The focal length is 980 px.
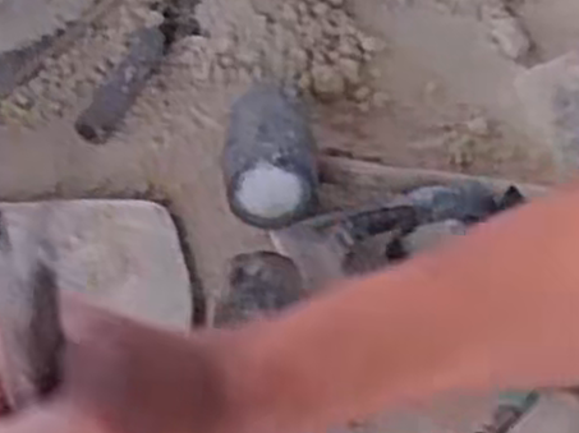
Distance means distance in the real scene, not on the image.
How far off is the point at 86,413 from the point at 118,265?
44.1 cm

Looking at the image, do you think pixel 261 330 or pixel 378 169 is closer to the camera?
pixel 261 330

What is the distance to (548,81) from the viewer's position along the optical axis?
2.864 feet

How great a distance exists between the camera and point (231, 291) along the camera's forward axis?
2.091 ft

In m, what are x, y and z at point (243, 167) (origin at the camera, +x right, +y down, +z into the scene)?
(-0.033, -0.034, 0.699)

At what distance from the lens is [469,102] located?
87.5 cm

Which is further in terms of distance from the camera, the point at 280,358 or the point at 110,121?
the point at 110,121

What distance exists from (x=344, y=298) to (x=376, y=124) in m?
0.544

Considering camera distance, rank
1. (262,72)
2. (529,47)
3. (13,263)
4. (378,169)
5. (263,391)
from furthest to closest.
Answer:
(529,47), (262,72), (378,169), (13,263), (263,391)

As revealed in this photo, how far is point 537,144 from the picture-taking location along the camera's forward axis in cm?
85.5

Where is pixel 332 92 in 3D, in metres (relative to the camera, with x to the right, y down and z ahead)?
(0.037, -0.106, 0.851)

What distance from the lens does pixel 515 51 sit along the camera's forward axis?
93.6 centimetres

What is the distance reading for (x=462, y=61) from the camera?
91.5cm

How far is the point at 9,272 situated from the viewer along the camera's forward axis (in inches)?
26.88

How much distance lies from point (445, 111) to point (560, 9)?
196mm

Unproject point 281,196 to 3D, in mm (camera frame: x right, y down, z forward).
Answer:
(-6, -14, 699)

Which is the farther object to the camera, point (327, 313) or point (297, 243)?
point (297, 243)

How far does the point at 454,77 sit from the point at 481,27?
3.02 inches

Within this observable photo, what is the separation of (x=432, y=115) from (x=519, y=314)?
567 millimetres

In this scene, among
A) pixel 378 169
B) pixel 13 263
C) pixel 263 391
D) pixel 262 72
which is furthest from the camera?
pixel 262 72

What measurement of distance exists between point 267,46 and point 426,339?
1.905 ft

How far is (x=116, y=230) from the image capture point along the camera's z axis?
0.708 meters

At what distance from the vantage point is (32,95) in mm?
805
